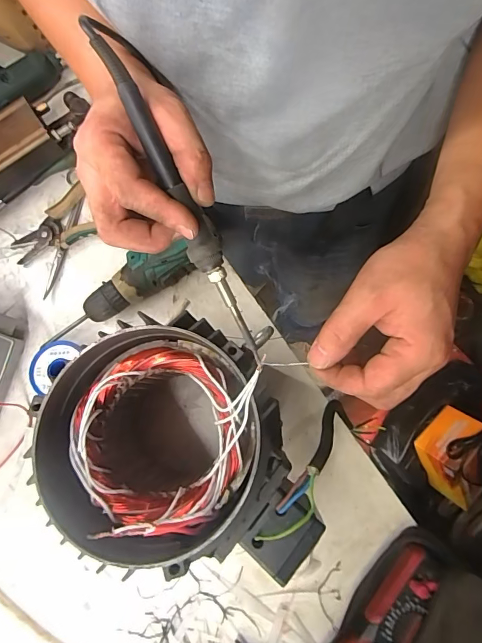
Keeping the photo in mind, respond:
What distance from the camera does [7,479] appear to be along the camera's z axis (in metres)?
0.50

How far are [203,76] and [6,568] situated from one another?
543 millimetres

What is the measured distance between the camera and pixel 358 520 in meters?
0.47

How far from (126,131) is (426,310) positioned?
21.1 centimetres

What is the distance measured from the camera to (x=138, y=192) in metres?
0.23

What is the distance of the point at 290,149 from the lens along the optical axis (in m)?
0.32

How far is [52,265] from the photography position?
53.7 centimetres

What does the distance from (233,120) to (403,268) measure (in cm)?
17.4

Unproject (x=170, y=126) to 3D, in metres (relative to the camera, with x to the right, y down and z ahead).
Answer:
(-0.044, -0.122, 0.239)

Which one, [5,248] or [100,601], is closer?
[100,601]

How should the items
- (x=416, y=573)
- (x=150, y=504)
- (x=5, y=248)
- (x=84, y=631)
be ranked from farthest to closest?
(x=5, y=248) > (x=84, y=631) > (x=416, y=573) > (x=150, y=504)

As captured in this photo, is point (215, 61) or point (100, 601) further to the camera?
point (100, 601)

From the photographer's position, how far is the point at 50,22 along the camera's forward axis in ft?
0.99

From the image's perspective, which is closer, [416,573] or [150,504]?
[150,504]

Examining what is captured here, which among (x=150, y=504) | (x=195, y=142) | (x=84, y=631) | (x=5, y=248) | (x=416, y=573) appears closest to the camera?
(x=195, y=142)

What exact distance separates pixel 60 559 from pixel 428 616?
15.45 inches

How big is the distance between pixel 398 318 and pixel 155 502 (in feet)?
0.80

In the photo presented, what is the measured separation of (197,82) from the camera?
27.6 centimetres

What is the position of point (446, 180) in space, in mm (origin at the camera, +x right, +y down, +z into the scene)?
(142, -97, 258)

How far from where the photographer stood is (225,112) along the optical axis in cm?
29.0

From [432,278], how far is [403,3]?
6.77 inches

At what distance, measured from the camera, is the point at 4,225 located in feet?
1.80

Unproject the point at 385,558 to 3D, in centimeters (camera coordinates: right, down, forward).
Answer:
(16.0, 25.9, 45.1)
